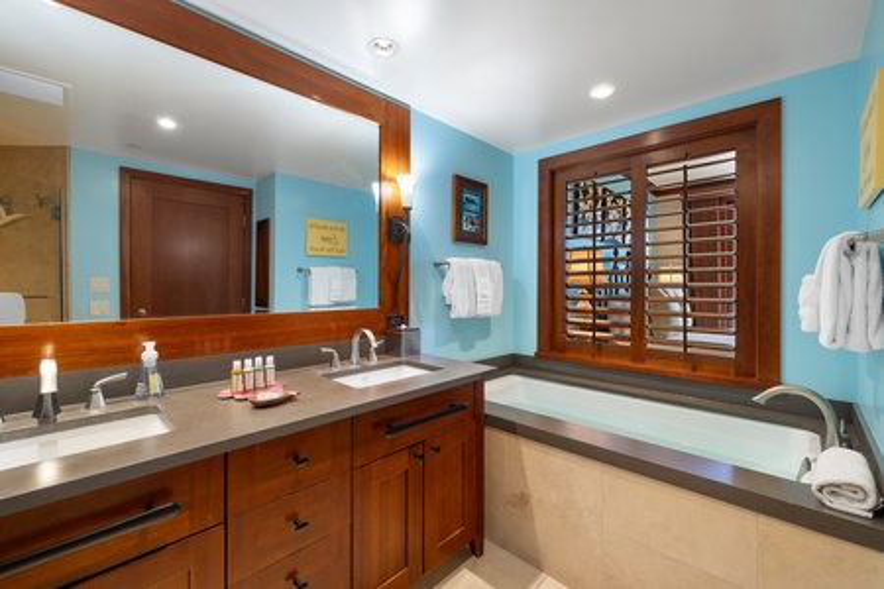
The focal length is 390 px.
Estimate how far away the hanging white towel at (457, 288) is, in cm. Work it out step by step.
Edge pixels: (458, 257), (458, 318)
True span ≈ 38.0 cm
Apparent span = 318 - 257 = 61 px
Depth = focal length * true span / apparent span = 390 * 38.0 / 61 = 243.0 cm
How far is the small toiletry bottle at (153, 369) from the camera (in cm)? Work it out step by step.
Edge pixels: (147, 340), (156, 397)
True span ≈ 19.3 cm
Apparent span = sqrt((156 - 147)^2 + (397 - 340)^2) = 58 px
Depth = focal length * true span / apparent span = 390 * 19.3 / 58 = 129.8 cm
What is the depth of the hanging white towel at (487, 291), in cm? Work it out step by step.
Edge pixels: (486, 259), (490, 317)
True span ≈ 38.4 cm
Apparent span = sqrt((490 - 486)^2 + (317 - 259)^2) = 58 px
Depth = focal length * true span / apparent span = 390 * 38.4 / 58 = 258.2 cm
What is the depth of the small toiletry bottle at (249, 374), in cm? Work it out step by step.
Edge pixels: (248, 357), (248, 392)
True span ≈ 12.6 cm
Apparent span = 392 - 357 = 35 px
Depth = focal length * true span / apparent span = 390 * 12.6 / 35 = 140.4 cm
